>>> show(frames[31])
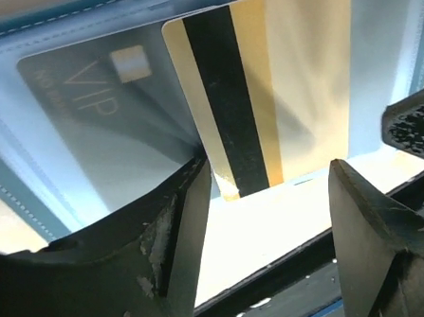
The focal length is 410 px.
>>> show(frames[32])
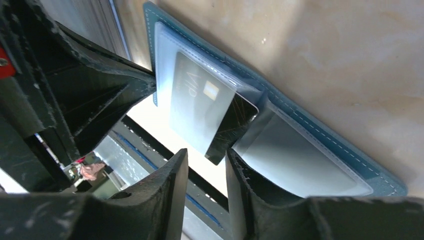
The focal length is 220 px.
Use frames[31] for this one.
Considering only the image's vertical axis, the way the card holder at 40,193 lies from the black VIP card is down.
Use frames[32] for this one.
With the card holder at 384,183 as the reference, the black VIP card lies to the left in the picture.
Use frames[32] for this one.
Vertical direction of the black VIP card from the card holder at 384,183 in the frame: up
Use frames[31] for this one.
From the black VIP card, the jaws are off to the right as seen in the photo.
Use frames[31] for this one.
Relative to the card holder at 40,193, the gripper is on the right.
